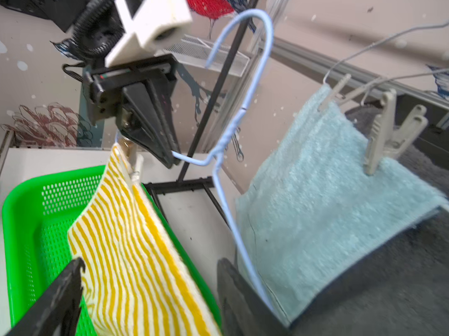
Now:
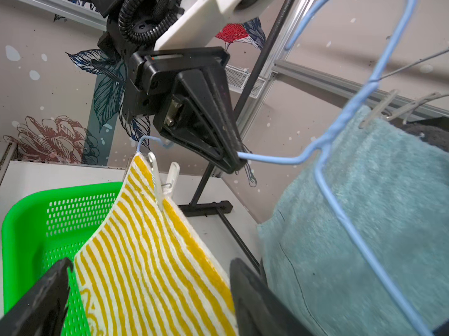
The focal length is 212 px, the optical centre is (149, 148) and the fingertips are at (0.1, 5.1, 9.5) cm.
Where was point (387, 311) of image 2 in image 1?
[303, 268]
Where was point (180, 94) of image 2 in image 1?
[128, 104]
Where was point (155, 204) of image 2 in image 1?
[128, 188]
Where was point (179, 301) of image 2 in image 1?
[142, 265]
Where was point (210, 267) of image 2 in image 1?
[160, 239]
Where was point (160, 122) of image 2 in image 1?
[119, 124]
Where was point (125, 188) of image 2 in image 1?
[106, 173]
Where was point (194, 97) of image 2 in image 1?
[137, 108]
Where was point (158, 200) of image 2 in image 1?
[129, 186]
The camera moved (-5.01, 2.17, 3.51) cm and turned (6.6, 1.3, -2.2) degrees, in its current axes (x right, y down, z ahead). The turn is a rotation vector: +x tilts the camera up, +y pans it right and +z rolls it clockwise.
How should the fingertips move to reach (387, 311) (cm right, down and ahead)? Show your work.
In image 1: (303, 268)
Lens distortion: small
Without the rotation = (303, 268) rotated by (-6.6, -1.3, 2.2) degrees = (302, 307)
Shift in x = 302 - 387 = -85 px
Pixels from centre = 302 - 149 = 153 px
Depth = (focal length · move right - pixels from centre · move ahead) / shift = (212 · (-5.01) - 153 · 3.51) / (-85) = (-1062.12 - 537.03) / (-85) = -1599.15 / (-85) = 18.8 cm
Right of the camera ≈ 21.2 cm
Down from the camera ≈ 13.6 cm
From the fingertips = (right, down, depth) - fingertips = (21.2, 13.6, 18.8) - (0.1, 5.1, 9.5) = (21.1, 8.5, 9.3) cm
Is that point where the fingertips would close? no
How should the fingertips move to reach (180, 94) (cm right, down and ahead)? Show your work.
In image 1: (128, 104)
Lens distortion: small
Without the rotation = (128, 104) rotated by (-6.6, -1.3, 2.2) degrees = (125, 128)
Shift in x = 125 - 180 = -55 px
Pixels from centre = 125 - 149 = -24 px
Depth = (focal length · move right - pixels from centre · move ahead) / shift = (212 · (-5.01) - (-24) · 3.51) / (-55) = (-1062.12 - (-84.24)) / (-55) = -977.88 / (-55) = 17.8 cm
Right of the camera ≈ 2.6 cm
Down from the camera ≈ -4.3 cm
From the fingertips = (right, down, depth) - fingertips = (2.6, -4.3, 17.8) - (0.1, 5.1, 9.5) = (2.5, -9.4, 8.3) cm
Is that point where the fingertips would close? no
